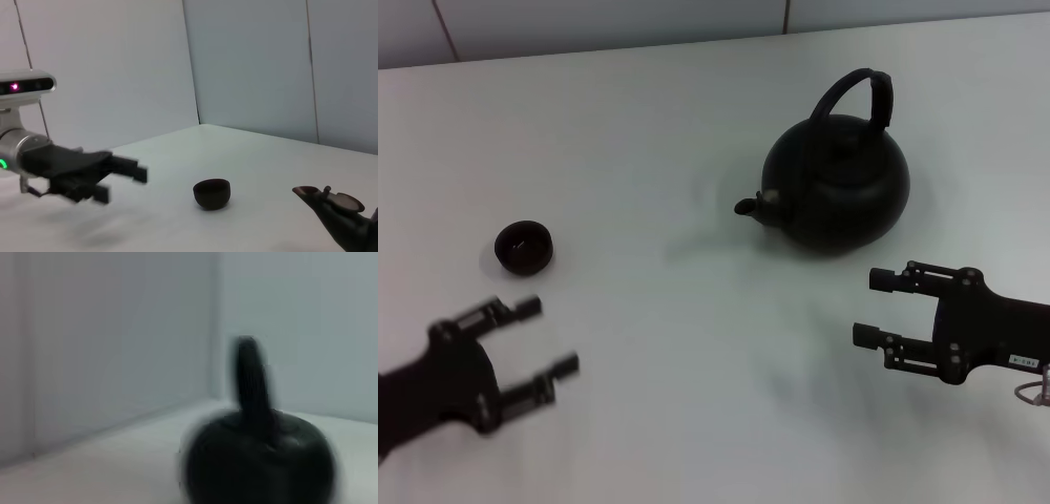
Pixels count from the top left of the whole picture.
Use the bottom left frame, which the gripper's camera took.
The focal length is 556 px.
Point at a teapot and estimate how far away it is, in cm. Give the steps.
Position in the image: (259, 476)
Edge pixels: (207, 422), (334, 483)
Size in pixels = √((334 - 207)² + (483 - 422)²) = 141 px
Actual size ≈ 11.2 cm
Depth = focal length × actual size / size in pixels = 556 × 11.2 / 141 = 44.2 cm
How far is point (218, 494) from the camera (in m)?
0.427
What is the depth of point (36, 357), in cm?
60.2
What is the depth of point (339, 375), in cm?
86.6
